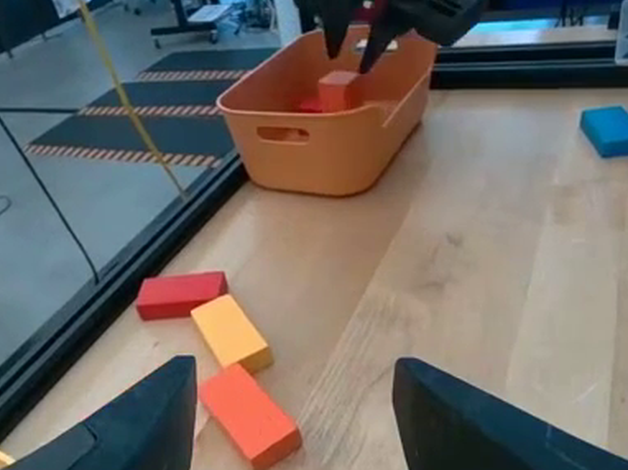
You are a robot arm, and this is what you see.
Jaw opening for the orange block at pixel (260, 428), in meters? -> About 0.029 meters
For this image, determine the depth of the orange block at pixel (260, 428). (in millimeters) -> About 267 millimeters
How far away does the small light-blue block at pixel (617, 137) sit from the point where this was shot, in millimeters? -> About 401 millimeters
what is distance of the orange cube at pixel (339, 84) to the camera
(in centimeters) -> About 52.4 centimeters
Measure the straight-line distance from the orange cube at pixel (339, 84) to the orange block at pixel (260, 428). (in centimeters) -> About 38.5 centimeters
